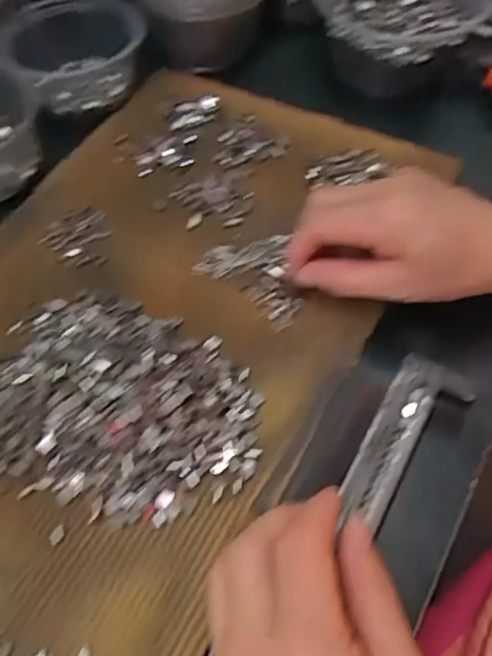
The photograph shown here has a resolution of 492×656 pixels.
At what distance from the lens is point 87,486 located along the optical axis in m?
0.274

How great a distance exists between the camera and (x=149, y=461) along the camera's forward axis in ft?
0.907

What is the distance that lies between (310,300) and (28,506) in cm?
19.9

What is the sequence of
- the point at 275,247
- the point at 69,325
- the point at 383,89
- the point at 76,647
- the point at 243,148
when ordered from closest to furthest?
the point at 76,647 → the point at 69,325 → the point at 275,247 → the point at 243,148 → the point at 383,89

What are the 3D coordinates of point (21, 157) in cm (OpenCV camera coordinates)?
(-16.7, -12.6, 40.5)

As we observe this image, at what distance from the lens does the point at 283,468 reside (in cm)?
28.7

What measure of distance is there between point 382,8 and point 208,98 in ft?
0.597

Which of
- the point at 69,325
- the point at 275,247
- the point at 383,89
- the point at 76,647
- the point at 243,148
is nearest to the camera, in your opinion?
the point at 76,647

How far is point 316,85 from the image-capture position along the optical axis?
0.507 meters

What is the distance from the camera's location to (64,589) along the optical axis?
25.0 centimetres

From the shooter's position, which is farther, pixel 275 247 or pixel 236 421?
pixel 275 247

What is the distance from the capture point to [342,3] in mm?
489

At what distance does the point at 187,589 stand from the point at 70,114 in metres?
0.363

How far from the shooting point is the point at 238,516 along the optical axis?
0.885 feet

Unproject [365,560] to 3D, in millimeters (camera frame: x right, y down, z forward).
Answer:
(48, 95, 224)

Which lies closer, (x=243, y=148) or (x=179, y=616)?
(x=179, y=616)

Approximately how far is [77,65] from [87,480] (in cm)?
35.6

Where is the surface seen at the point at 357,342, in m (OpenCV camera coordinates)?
(0.066, 0.009, 0.334)

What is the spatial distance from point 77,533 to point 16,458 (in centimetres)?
5.2

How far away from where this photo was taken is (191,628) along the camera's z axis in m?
0.242

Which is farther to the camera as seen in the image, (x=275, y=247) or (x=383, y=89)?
(x=383, y=89)

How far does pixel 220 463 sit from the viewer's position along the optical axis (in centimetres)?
28.3

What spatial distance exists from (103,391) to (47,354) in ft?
0.135
